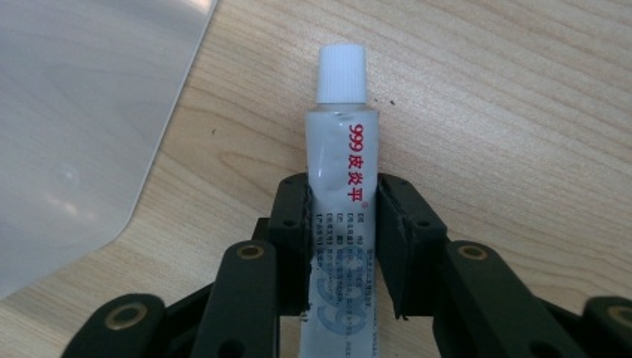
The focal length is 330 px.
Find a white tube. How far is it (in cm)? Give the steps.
Pixel: (339, 330)
Edge pixels: (313, 201), (374, 201)
Size in pixels = 374 - 313 = 61 px
Physical size ~ 1.6 cm
Distance = focal length * physical size / size in pixels = 330 * 1.6 / 61 = 8.7 cm
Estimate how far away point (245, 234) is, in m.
0.117
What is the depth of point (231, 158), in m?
0.114
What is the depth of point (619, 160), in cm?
10.4
